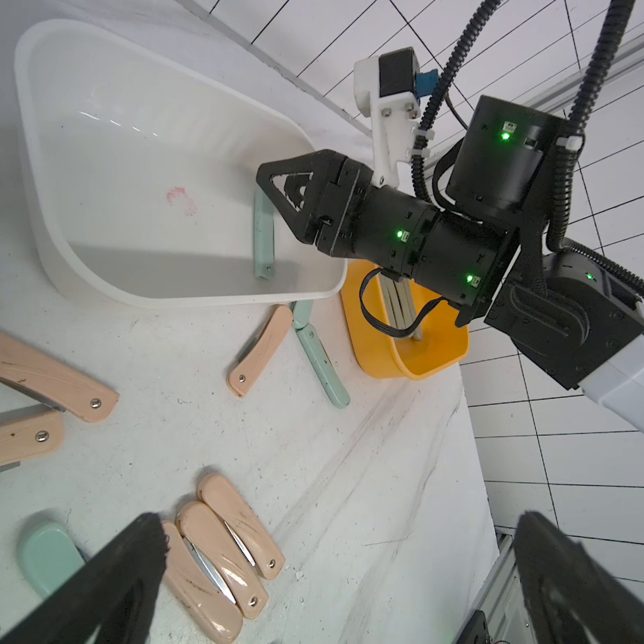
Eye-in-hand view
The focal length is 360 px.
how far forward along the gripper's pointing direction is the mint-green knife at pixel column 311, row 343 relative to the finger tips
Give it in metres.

About 0.271 metres

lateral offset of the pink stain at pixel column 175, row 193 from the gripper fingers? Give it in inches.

5.1 inches to the left

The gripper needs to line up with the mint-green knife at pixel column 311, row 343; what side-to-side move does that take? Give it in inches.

0.8 inches to the left

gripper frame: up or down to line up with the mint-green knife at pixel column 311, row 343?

Down

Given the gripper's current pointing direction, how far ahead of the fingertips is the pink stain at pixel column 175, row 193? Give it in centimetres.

About 25.0 centimetres

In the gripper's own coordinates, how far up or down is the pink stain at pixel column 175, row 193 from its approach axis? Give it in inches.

1.7 inches up

